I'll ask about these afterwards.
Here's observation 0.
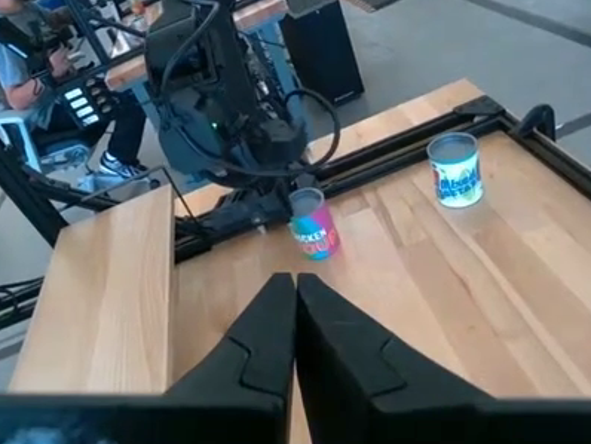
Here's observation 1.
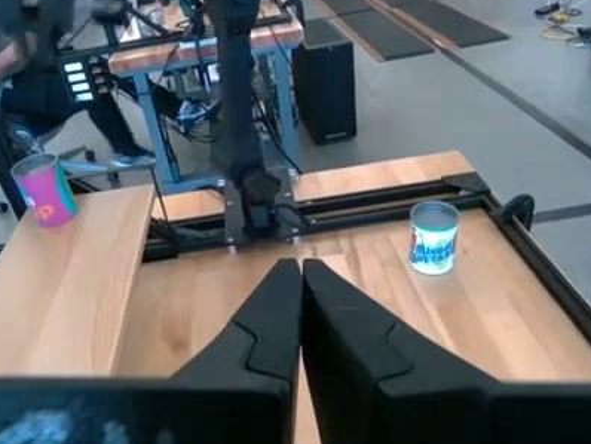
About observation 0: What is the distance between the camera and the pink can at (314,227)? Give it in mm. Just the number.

682

